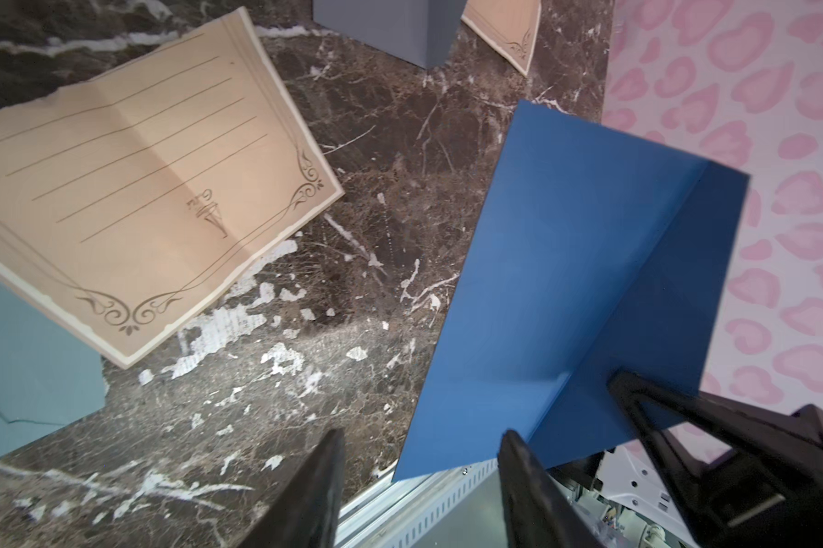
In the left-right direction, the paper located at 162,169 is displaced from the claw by 16.2 centimetres left.
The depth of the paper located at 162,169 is 19.1 centimetres.
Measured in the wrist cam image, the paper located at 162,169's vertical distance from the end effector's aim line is 5.6 centimetres up.
